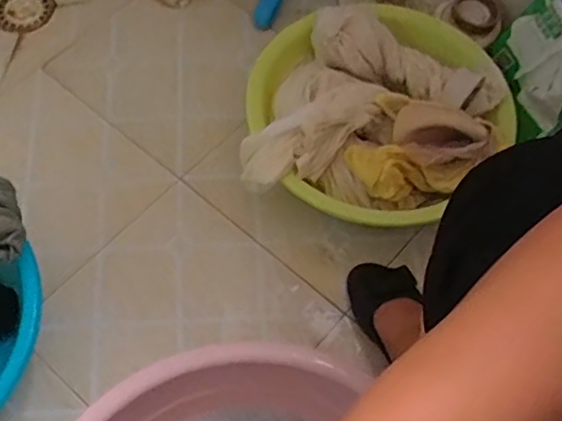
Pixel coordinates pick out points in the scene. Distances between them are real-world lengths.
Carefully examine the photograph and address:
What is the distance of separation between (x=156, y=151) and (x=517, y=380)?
2.468ft

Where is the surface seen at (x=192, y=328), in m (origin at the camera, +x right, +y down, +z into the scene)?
(-0.117, 0.156, 0.823)

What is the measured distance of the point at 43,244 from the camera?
84.3cm

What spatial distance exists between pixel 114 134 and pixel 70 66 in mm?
157

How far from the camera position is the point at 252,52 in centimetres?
105.1

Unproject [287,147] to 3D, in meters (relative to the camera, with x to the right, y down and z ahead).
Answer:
(0.007, -0.078, 0.794)

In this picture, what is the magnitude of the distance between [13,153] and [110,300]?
0.27m

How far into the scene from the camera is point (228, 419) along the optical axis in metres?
0.67

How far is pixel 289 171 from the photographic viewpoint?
31.64 inches

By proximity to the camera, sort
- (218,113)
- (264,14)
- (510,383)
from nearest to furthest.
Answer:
(510,383) → (218,113) → (264,14)

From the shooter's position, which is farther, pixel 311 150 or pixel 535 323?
pixel 311 150

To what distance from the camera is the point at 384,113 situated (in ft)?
2.81

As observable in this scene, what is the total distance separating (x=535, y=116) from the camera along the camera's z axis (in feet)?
3.03

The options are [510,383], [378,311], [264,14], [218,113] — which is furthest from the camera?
[264,14]

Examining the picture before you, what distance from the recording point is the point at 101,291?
826 mm

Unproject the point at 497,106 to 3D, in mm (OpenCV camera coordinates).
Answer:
(301, -143, 897)

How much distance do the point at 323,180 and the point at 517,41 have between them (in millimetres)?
420

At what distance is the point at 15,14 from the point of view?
1.08 meters

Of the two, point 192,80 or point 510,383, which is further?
point 192,80

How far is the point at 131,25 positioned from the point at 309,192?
483mm

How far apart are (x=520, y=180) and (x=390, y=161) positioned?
0.39m

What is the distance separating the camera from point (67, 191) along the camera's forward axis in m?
0.89

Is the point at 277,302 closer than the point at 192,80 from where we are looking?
Yes
